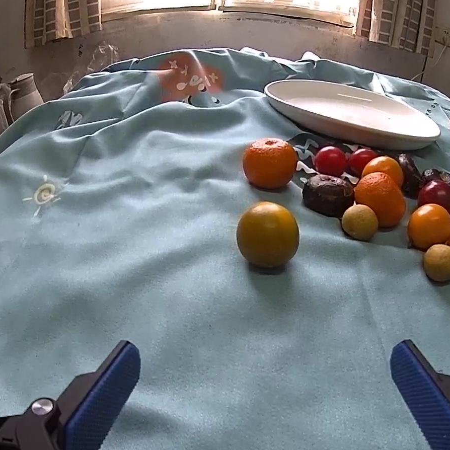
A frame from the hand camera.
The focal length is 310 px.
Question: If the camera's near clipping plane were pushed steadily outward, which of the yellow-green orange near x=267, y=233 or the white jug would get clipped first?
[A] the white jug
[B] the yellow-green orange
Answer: [B]

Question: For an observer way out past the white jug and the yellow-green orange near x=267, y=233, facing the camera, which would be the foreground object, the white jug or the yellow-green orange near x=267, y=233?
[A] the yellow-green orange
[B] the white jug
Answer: [B]

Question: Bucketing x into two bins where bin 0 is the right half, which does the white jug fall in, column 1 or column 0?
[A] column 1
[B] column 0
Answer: [A]

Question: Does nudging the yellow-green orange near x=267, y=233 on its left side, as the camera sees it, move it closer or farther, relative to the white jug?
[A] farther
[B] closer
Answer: [A]

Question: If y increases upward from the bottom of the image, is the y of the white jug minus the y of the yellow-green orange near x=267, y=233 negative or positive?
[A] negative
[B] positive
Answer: [B]

